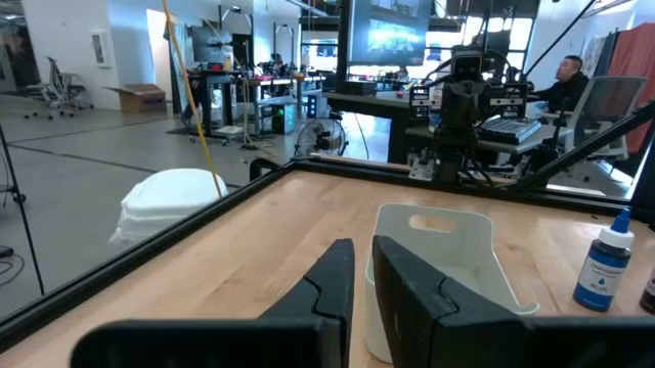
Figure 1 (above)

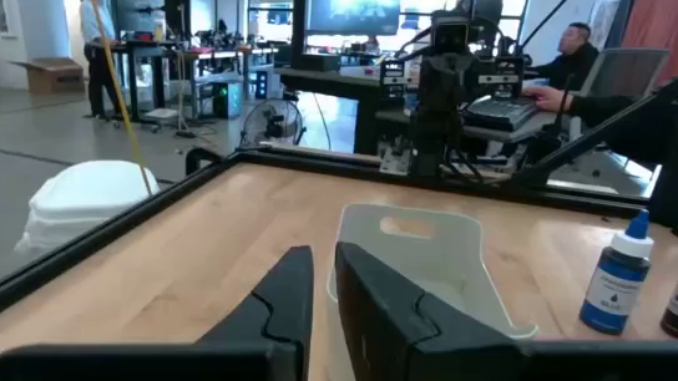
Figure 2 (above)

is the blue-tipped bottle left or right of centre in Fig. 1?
right
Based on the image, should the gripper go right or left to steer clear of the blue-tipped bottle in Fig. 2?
left
